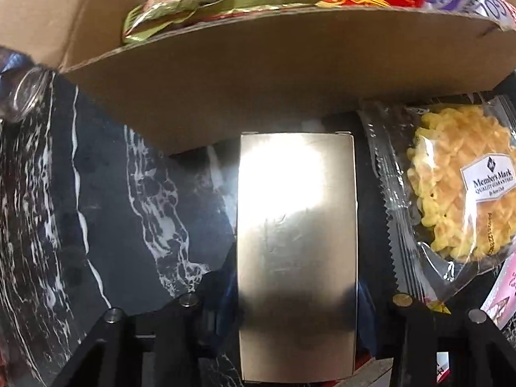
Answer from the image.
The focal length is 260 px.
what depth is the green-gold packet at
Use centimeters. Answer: Approx. 9.8 centimetres
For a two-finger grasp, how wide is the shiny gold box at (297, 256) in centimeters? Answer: Approx. 4.3 centimetres
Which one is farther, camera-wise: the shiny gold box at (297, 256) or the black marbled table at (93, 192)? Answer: The black marbled table
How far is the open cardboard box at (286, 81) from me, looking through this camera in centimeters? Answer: Approx. 8.9 centimetres
